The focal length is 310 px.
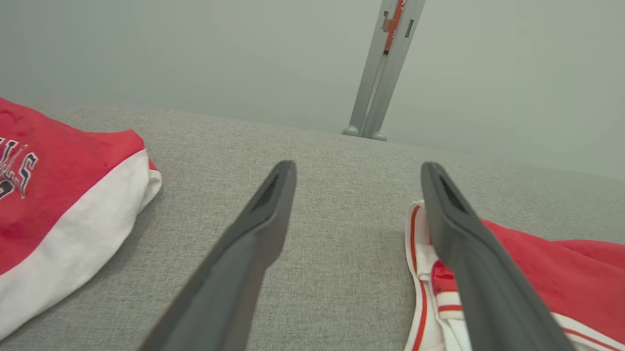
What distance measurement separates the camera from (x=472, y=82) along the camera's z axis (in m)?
0.667

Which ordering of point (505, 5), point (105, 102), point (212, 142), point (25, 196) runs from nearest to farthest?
point (25, 196) < point (212, 142) < point (105, 102) < point (505, 5)

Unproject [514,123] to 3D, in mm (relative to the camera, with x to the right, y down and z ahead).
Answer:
(516, -131, 733)

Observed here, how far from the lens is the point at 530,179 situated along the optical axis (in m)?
0.415

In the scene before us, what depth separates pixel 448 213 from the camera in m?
0.079

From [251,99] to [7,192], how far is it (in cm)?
51.8

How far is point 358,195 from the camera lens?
0.983 ft

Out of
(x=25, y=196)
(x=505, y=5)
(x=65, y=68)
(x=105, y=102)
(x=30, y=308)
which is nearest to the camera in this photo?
(x=30, y=308)

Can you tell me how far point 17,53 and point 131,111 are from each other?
0.457 m

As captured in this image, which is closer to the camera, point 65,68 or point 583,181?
point 583,181

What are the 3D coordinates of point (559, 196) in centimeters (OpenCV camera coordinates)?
(33.3, 3.0, 38.3)

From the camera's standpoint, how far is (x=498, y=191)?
359 mm

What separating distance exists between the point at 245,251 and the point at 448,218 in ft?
0.168

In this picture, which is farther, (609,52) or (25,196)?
(609,52)

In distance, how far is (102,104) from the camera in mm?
384

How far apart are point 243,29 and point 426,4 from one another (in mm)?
363

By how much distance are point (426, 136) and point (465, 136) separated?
0.337 feet

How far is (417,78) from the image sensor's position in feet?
2.169

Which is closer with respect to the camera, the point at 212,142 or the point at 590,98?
the point at 212,142

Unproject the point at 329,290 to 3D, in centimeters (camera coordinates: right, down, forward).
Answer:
(1.2, 7.7, 21.4)

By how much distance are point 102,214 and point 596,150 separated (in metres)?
1.110

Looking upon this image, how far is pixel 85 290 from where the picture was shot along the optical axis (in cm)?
19.1

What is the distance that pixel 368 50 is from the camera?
63.1 centimetres
